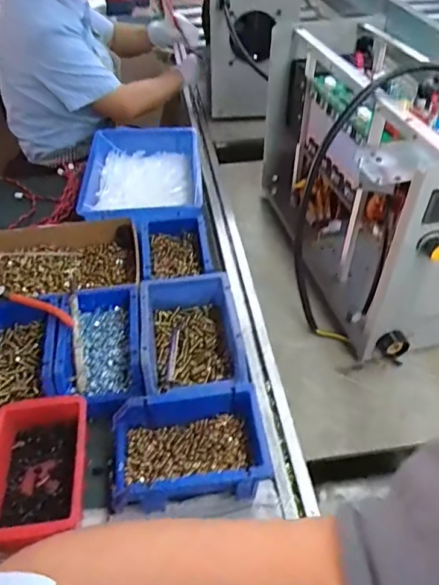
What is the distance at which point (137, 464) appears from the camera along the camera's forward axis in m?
0.500

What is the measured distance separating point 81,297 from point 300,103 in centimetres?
48.1

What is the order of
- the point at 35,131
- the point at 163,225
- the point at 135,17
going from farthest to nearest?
1. the point at 135,17
2. the point at 35,131
3. the point at 163,225

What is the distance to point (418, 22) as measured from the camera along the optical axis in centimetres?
177.5

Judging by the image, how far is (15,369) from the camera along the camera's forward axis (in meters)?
0.589

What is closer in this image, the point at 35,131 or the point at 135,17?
the point at 35,131

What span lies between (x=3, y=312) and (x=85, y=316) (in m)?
0.104

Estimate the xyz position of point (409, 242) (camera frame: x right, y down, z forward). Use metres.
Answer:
(0.204, -0.054, 0.503)

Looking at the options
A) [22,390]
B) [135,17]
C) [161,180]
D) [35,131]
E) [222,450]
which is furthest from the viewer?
[135,17]

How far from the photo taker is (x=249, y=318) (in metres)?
0.728

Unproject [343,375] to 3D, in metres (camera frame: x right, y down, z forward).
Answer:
(0.171, 0.115, 0.651)

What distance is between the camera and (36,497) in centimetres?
50.0

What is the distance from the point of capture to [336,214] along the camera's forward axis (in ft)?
2.677

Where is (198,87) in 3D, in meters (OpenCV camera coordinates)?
(-0.059, -0.586, 1.325)

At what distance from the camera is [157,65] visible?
1.501 metres

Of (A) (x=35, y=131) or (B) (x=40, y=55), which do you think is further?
(A) (x=35, y=131)

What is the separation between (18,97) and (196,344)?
0.791m

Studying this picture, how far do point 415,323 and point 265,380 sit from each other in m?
0.212

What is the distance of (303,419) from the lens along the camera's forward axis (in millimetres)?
581

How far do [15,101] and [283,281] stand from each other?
2.546 ft

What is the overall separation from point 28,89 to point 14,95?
0.061 m

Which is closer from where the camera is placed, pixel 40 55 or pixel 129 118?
pixel 40 55

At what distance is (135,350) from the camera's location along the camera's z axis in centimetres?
55.6
